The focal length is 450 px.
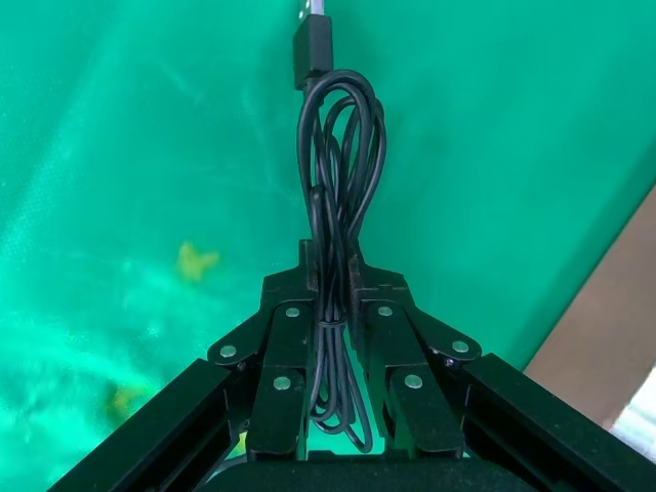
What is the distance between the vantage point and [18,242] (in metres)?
0.130

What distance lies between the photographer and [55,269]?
13.6cm

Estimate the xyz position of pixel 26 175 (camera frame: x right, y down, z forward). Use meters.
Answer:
(-0.088, -0.021, 0.125)

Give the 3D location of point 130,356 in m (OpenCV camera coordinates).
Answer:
(-0.071, 0.039, 0.155)

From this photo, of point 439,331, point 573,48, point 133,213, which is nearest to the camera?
point 439,331

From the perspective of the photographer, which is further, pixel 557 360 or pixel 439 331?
pixel 557 360

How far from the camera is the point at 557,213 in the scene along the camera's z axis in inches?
8.54

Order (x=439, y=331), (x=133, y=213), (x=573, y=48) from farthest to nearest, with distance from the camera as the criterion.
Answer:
(x=573, y=48)
(x=133, y=213)
(x=439, y=331)

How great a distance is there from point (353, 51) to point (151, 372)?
0.442 ft

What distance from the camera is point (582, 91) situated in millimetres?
199

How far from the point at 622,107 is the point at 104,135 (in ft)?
0.721

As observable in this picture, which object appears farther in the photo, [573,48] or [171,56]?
[573,48]

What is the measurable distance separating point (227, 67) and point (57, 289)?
8.9cm

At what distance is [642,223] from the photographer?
228 mm

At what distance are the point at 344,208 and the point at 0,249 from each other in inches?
4.17

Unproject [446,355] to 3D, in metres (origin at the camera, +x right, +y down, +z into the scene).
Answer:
(0.026, 0.024, 0.101)

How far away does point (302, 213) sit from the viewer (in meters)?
0.165

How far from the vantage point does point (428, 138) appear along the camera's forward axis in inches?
6.94

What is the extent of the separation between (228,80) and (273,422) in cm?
10.7

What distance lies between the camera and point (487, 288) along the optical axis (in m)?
0.214

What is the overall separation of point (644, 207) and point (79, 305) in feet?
0.847

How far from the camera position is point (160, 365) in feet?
0.527
